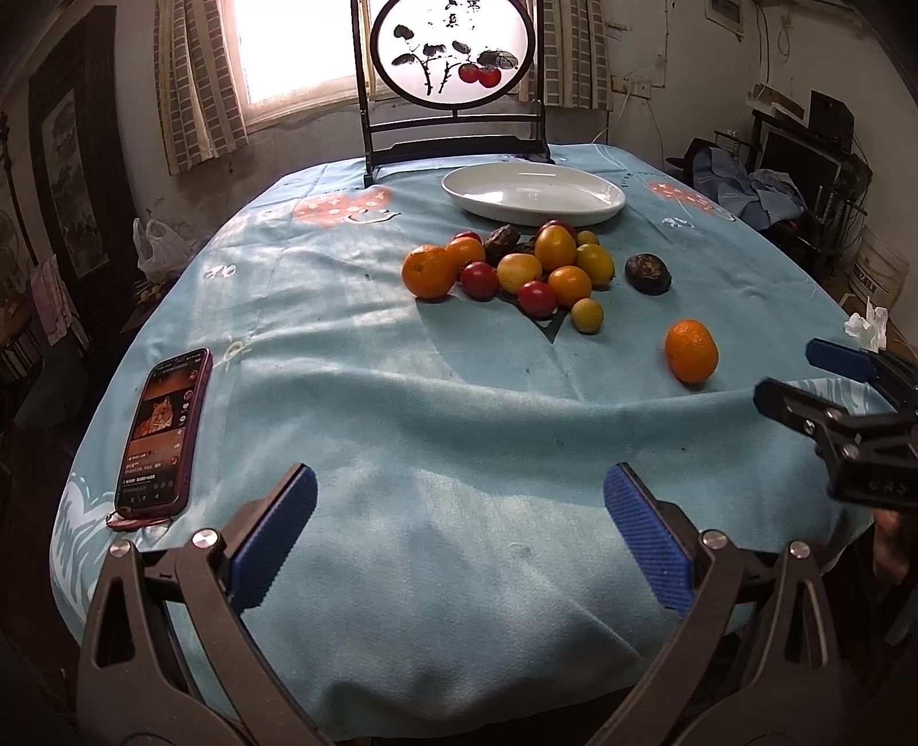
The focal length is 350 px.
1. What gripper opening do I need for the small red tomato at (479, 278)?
roughly 3.1 centimetres
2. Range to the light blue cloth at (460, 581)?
roughly 12.6 centimetres
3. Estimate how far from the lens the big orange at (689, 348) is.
roughly 19.9 centimetres
